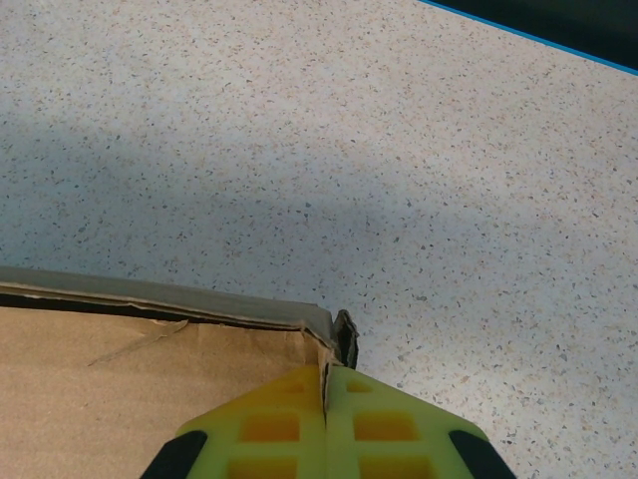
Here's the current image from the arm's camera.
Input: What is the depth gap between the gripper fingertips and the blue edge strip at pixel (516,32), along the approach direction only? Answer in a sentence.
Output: The approach-axis offset between the TCP and the blue edge strip at pixel (516,32) is 36.3 centimeters.
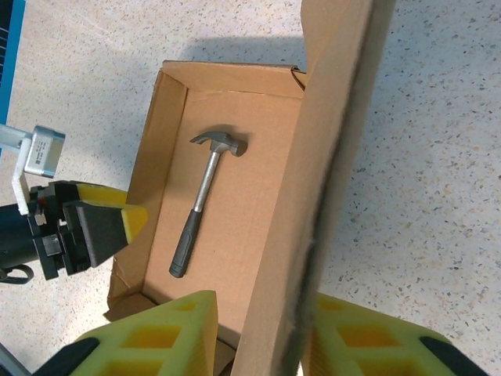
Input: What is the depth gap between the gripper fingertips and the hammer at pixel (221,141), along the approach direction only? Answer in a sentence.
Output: The approach-axis offset between the TCP and the hammer at pixel (221,141) is 24.4 centimeters.
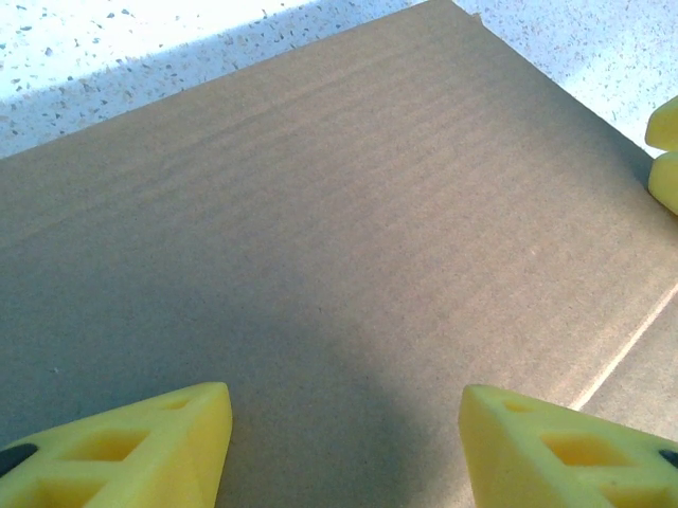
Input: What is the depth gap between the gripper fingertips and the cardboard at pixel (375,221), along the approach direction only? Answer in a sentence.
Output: The approach-axis offset between the TCP and the cardboard at pixel (375,221) is 5.3 centimeters.
